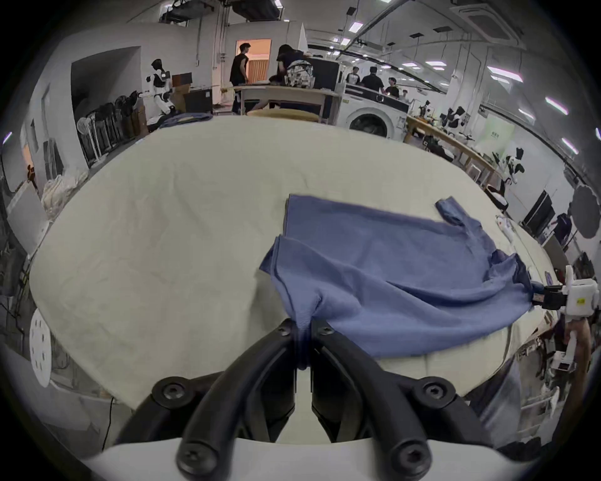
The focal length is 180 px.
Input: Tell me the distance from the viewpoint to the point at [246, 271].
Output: 0.226 m
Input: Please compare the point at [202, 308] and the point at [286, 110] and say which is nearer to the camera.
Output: the point at [202, 308]
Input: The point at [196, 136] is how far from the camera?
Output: 0.518 m
